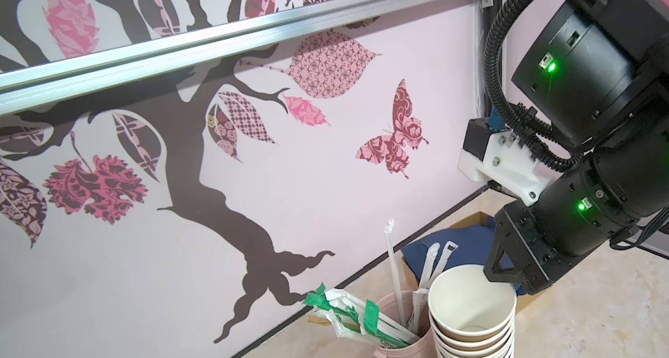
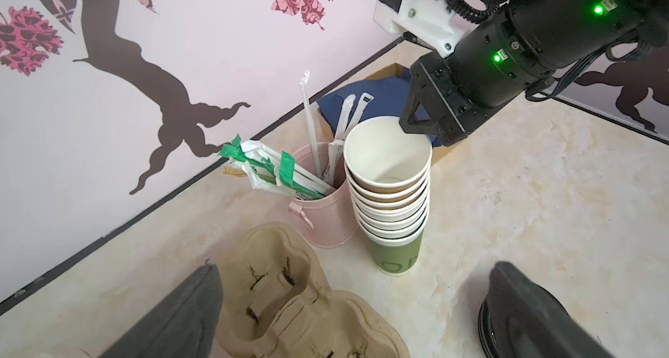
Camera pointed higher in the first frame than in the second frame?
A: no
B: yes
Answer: B
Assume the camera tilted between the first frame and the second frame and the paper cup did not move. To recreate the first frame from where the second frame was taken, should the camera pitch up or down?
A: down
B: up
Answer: B
